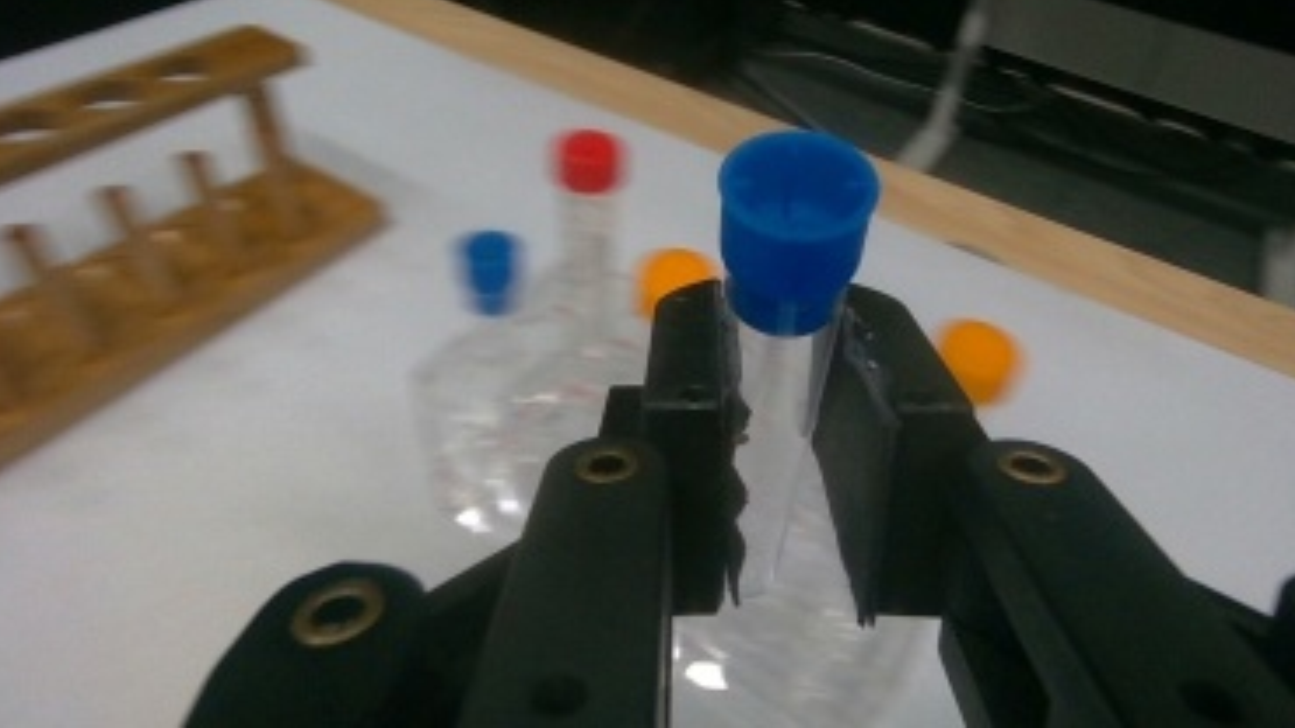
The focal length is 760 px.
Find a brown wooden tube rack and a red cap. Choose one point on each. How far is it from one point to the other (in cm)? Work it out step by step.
Brown wooden tube rack: at (113, 309), depth ≈ 29.9 cm
Red cap: at (589, 148), depth ≈ 22.0 cm
Difference across the image ≈ 20.6 cm
Depth difference = 29.9 − 22.0 = 7.9 cm
Distance = √(difference across the image² + depth difference²) = √(20.6² + 7.9²) = 22.1 cm
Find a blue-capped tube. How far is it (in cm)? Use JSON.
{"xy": [799, 187], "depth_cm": 6.6}
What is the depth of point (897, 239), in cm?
42.0
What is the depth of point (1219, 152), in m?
1.90
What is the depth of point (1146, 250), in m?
1.54
